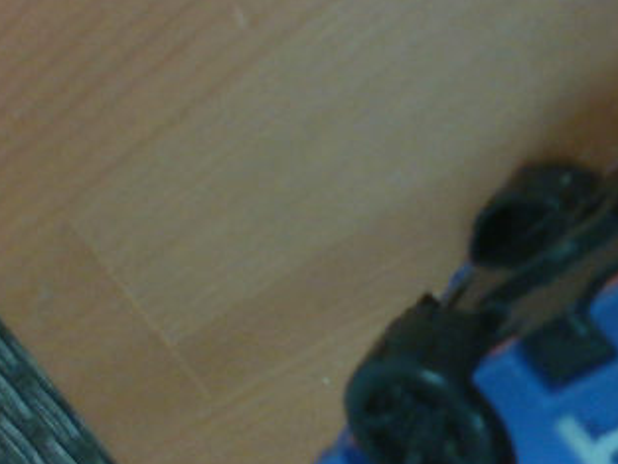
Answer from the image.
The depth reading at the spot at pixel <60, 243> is 0.22 m.
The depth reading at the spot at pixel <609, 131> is 0.16 m.
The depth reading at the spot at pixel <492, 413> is 0.12 m.
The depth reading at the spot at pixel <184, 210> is 0.20 m.
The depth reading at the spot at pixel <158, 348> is 0.22 m.
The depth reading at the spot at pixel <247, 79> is 0.18 m.
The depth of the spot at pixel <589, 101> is 0.16 m.
